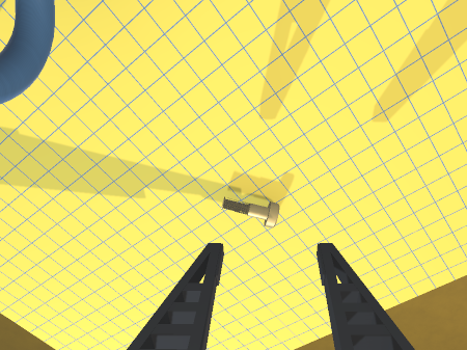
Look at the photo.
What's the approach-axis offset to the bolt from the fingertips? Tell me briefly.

Around 2.2 cm forward.

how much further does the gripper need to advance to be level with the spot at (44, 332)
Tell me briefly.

2.9 cm or so.

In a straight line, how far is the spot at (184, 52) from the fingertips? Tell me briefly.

roughly 8.1 cm

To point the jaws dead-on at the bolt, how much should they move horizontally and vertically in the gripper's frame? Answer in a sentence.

Shift it 0.7 cm to the left and 0.3 cm up.

